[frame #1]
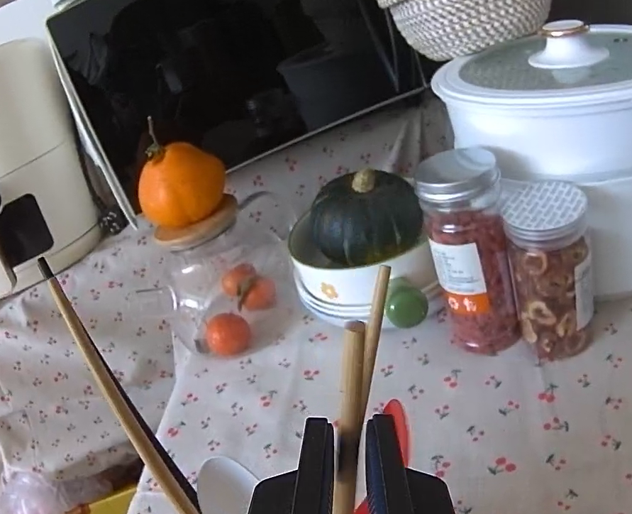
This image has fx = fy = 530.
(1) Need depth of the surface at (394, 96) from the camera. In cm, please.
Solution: 61.0 cm
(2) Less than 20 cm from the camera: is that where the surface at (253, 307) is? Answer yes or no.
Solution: no
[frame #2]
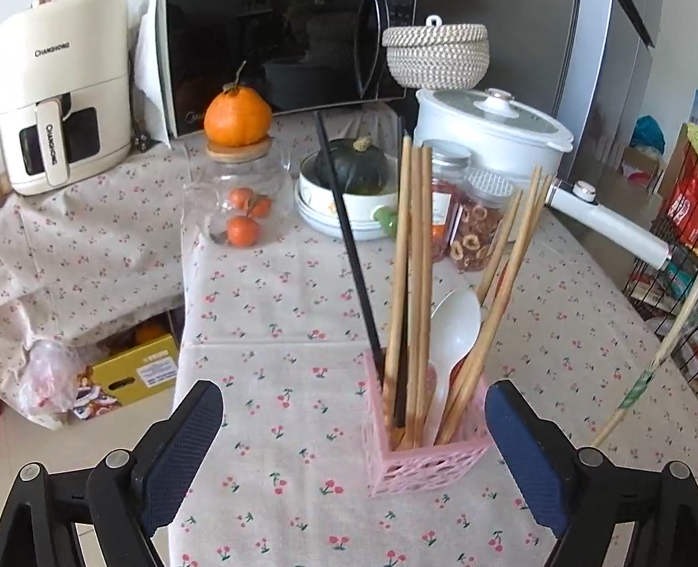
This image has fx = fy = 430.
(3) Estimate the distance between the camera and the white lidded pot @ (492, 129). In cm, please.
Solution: 36.1 cm
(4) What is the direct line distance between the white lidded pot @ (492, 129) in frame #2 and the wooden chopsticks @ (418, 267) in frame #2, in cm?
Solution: 29.9 cm
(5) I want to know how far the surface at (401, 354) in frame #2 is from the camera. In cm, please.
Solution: 21.0 cm
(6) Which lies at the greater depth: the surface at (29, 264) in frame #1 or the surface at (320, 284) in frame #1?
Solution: the surface at (29, 264) in frame #1
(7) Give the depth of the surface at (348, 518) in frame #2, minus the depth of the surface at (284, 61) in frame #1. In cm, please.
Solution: -33.9 cm
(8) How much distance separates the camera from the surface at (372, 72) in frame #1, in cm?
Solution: 59.6 cm
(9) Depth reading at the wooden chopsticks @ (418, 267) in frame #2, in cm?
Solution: 15.8 cm
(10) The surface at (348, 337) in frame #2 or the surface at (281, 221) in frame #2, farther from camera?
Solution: the surface at (281, 221) in frame #2
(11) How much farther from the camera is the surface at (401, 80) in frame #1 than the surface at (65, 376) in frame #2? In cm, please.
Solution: 20.7 cm
